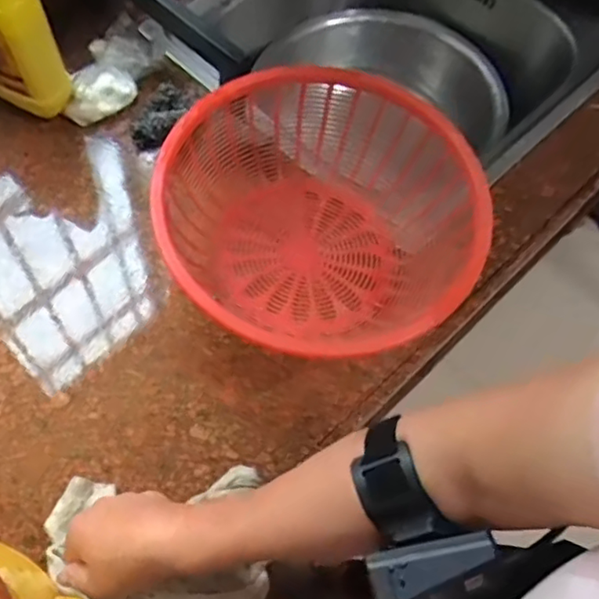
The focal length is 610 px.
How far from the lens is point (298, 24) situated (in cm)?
95.2

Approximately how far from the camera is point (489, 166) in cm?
71.9

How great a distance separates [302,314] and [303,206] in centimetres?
11.7

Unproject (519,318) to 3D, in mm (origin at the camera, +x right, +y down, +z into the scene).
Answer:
(618, 61, 1820)

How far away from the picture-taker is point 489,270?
2.116ft

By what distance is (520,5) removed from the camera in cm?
83.5

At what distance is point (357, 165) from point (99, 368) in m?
0.323

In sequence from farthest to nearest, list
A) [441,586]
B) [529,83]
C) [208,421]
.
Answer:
[529,83]
[208,421]
[441,586]

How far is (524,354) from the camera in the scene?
189.8cm

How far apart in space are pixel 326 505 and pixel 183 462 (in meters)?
0.204

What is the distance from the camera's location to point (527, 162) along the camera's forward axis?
701 millimetres

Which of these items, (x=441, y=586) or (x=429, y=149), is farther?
(x=429, y=149)

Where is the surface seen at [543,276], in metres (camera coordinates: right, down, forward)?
(0.637, -0.054, 1.706)

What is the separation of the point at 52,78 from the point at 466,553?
56.6 cm

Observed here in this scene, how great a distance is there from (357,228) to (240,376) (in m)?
0.194

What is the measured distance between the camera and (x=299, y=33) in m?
0.962

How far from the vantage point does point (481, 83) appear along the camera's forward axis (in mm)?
879

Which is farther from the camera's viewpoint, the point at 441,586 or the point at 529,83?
the point at 529,83

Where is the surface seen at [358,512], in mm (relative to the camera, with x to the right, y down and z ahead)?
(33, 121, 344)

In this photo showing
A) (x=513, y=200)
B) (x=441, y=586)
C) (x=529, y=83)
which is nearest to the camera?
(x=441, y=586)

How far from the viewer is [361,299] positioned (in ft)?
1.950

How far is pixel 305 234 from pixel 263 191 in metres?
0.060

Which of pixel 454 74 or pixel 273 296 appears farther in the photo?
pixel 454 74
